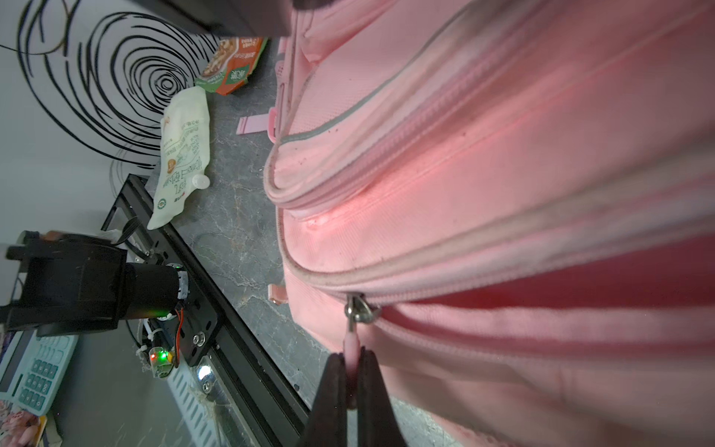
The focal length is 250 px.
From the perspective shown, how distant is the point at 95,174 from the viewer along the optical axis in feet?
1.568

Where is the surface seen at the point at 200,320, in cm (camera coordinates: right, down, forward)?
(-18.3, 11.3, 30.6)

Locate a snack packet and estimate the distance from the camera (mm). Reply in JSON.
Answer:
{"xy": [231, 66], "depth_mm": 391}

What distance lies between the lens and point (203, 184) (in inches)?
14.26

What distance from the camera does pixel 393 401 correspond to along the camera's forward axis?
0.197 metres

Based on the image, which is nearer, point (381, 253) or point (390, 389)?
point (381, 253)

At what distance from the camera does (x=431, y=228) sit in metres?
0.072

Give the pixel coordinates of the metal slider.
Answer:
[358, 310]

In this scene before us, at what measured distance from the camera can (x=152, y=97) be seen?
19.10 inches

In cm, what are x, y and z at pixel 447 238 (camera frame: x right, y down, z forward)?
(2.7, 0.4, 6.8)

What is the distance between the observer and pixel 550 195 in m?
0.057

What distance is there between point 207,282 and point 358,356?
314mm

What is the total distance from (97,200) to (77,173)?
0.060 meters

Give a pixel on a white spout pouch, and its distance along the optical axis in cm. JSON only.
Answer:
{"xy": [181, 155], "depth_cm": 42.4}

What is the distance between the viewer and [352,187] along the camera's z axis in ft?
0.295

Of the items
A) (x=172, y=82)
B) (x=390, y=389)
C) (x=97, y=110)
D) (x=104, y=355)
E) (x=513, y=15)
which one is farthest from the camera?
(x=172, y=82)

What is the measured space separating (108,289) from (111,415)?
24.9cm

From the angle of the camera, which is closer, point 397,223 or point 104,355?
point 397,223

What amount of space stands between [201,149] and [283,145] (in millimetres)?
340

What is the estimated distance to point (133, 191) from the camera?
495mm
